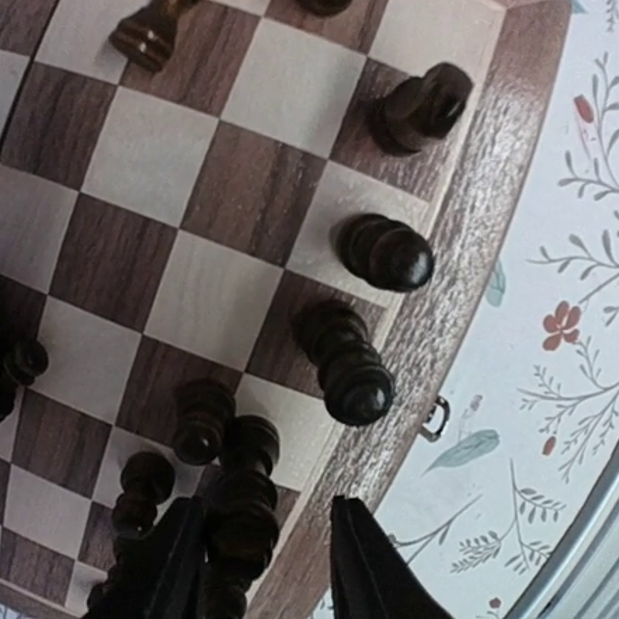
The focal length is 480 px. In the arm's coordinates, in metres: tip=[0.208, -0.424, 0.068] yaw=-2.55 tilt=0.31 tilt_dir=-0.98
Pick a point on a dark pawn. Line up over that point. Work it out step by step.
Dark pawn: at (381, 250)
Spot straight below the gripper: (268, 517)
Error right in the image ≈ 0.022 m
Error up in the image ≈ 0.056 m
Image right, in the arm's axes = (cos(yaw), sin(yaw)) = (cos(-2.55), sin(-2.55)) = (-0.830, -0.558)
Image up, in the arm's axes = (-sin(yaw), cos(yaw)) = (0.558, -0.830)
Move = error right · image right + error up · image up = 0.022 · (-0.830, -0.558) + 0.056 · (0.558, -0.830) = (0.013, -0.059) m
Target = tip + move = (0.208, -0.424) + (0.013, -0.059) = (0.221, -0.483) m
Distance to move = √(0.013² + (-0.059)²) = 0.060 m
Lined up already (within 0.02 m)? 0.060 ≥ 0.02, so no
